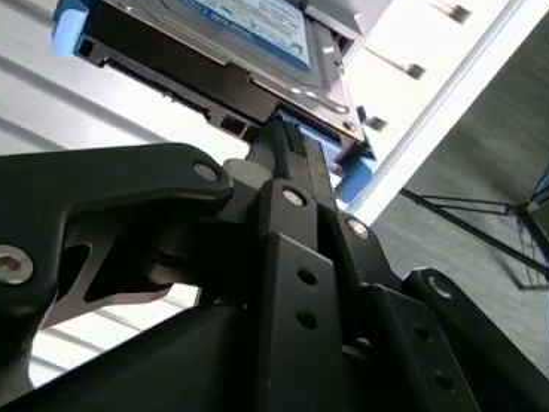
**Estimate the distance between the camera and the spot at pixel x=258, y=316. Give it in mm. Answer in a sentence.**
From where the picture was taken, the spot at pixel x=258, y=316 is about 86 millimeters away.

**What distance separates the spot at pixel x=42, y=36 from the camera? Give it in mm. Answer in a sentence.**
The spot at pixel x=42, y=36 has a depth from the camera of 337 millimeters.

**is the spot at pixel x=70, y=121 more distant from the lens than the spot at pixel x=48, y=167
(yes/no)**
Yes

